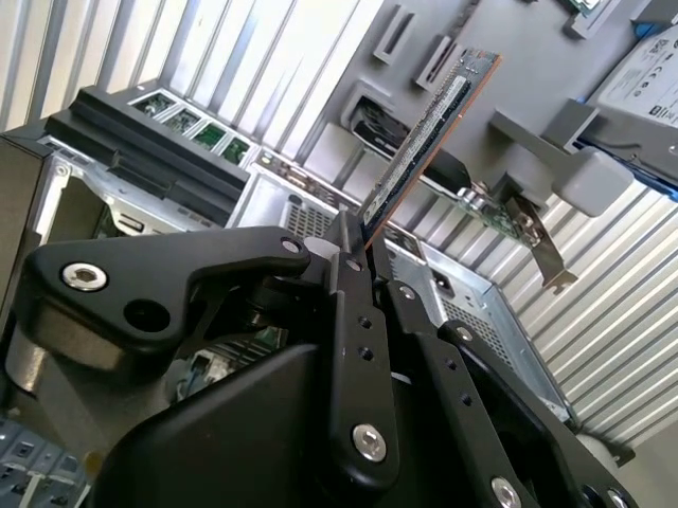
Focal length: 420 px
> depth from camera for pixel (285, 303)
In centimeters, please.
10.6cm
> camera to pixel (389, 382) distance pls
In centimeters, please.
7.8cm
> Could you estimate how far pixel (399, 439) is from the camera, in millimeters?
74mm
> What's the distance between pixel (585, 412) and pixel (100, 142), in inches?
22.7in
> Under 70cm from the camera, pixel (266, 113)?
yes
